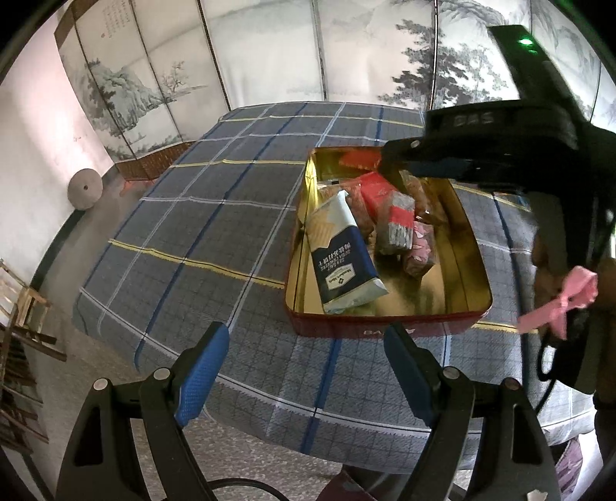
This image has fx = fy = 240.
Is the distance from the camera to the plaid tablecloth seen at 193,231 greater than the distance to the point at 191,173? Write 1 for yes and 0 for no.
0
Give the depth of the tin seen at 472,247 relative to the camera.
~190 mm
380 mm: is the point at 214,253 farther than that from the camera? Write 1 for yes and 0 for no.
0
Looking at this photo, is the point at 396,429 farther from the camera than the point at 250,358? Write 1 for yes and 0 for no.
0
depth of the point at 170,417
~51 mm
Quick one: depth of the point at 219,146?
~453 mm
